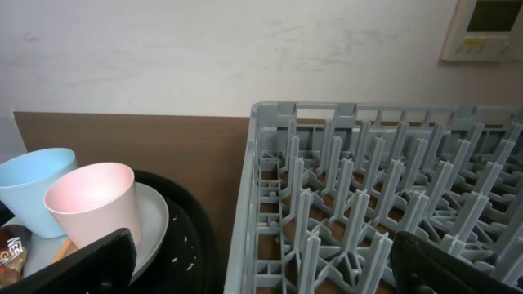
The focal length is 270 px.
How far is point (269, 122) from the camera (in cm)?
43.8
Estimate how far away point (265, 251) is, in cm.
28.7
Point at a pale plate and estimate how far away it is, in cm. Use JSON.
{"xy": [153, 211], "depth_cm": 33.5}
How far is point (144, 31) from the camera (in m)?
0.556
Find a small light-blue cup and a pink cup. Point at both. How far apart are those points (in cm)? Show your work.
Small light-blue cup: pixel (33, 170), depth ≈ 30.5 cm
Pink cup: pixel (90, 199), depth ≈ 28.2 cm
Difference across the image ≈ 8.6 cm
Depth difference = 30.5 - 28.2 = 2.3 cm
Total distance = √(difference across the image² + depth difference²) = √(8.6² + 2.3²) = 8.9 cm
